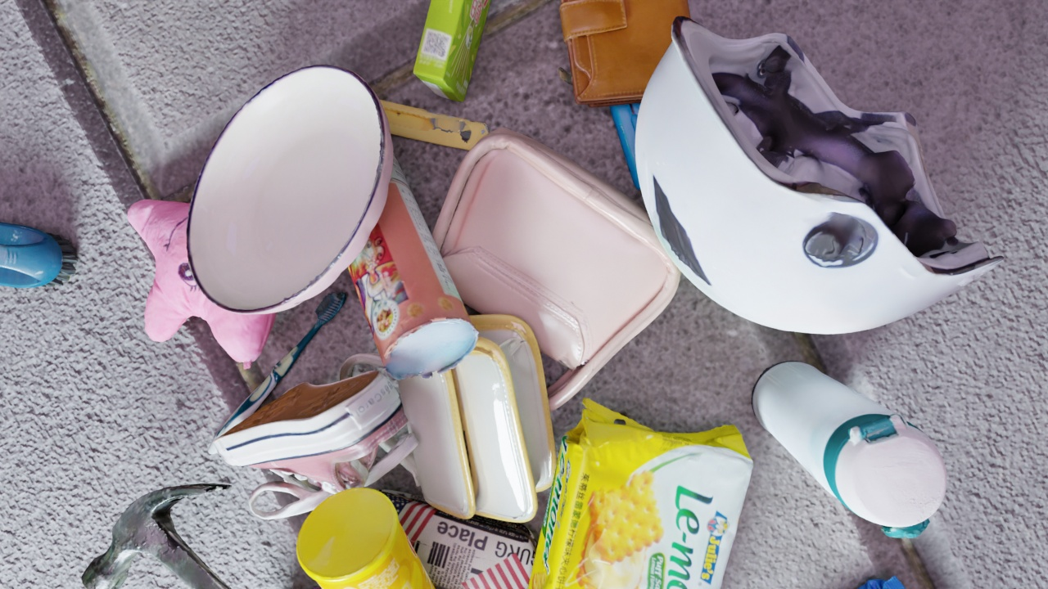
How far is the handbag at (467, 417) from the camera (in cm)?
61.0
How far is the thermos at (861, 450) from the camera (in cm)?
52.2
